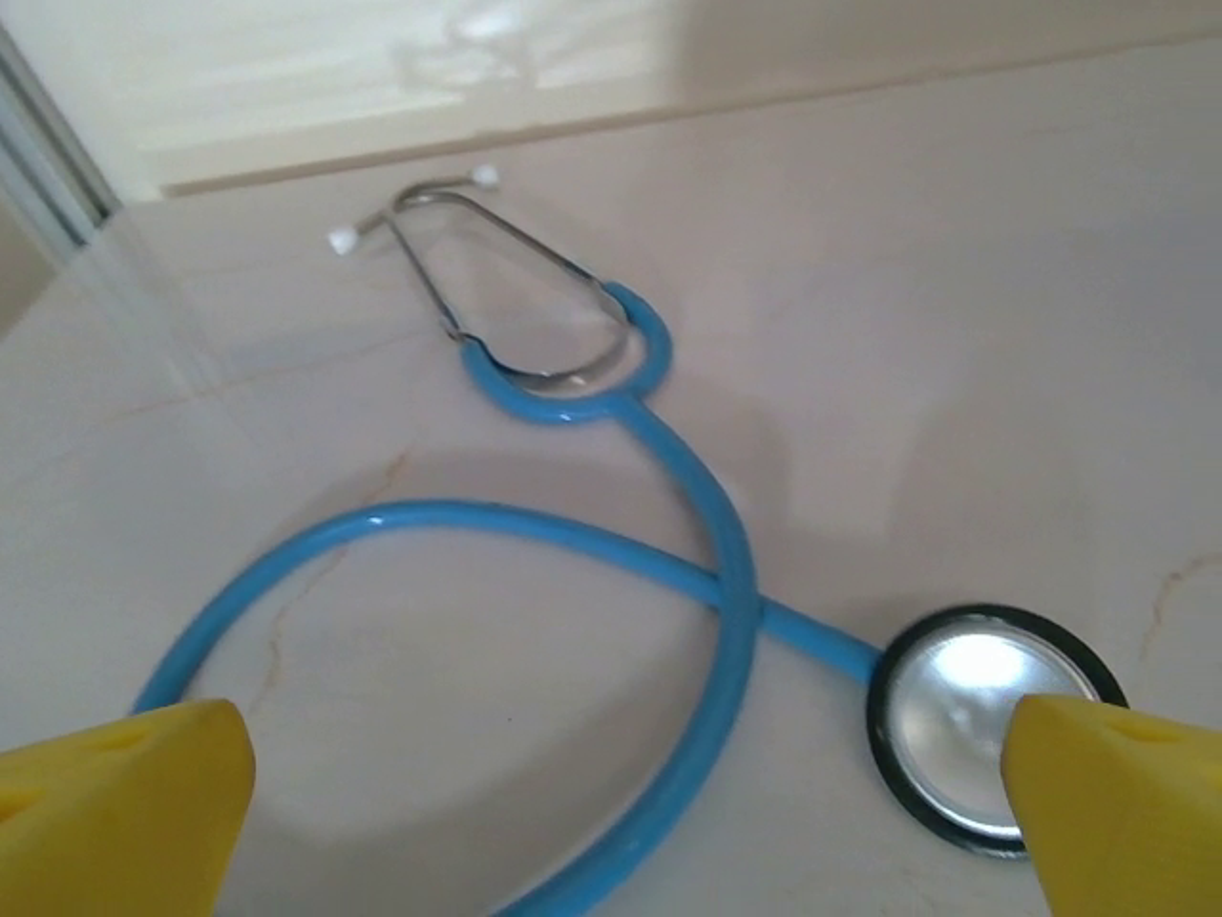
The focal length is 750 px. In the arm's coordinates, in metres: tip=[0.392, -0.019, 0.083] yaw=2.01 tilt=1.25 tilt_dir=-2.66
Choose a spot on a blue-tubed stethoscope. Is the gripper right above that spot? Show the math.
Blue-tubed stethoscope: at (734, 577)
Going straight down, the gripper lands at: (669, 901)
Gap right in the image ≈ 0.019 m
Gap up in the image ≈ 0.065 m
Image right, in the arm's axes = (cos(yaw), sin(yaw)) = (cos(2.01), sin(2.01)) = (-0.425, 0.905)
Image up, in the arm's axes = (-sin(yaw), cos(yaw)) = (-0.905, -0.425)
Move = gap right * image right + gap up * image up = 0.019 * (-0.425, 0.905) + 0.065 * (-0.905, -0.425) = (-0.067, -0.010) m
Goal = tip + move = (0.392, -0.019) + (-0.067, -0.010) = (0.325, -0.029) m
Length of the move = sqrt((-0.067)^2 + (-0.010)^2) = 0.068 m
Lined up (within 0.02 m)? 0.068 >= 0.02, so no
